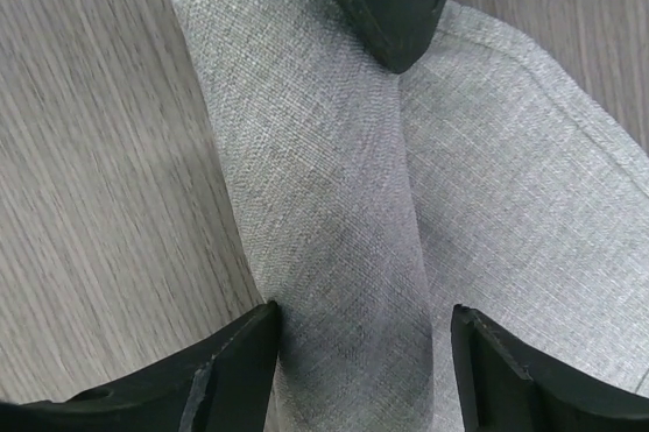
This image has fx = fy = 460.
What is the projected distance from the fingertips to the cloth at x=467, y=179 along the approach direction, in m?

Approx. 0.045 meters.

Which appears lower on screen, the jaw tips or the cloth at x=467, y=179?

In the shot, the jaw tips appear lower than the cloth at x=467, y=179.

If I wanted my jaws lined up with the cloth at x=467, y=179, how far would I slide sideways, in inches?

About 1.4 inches right, I think.

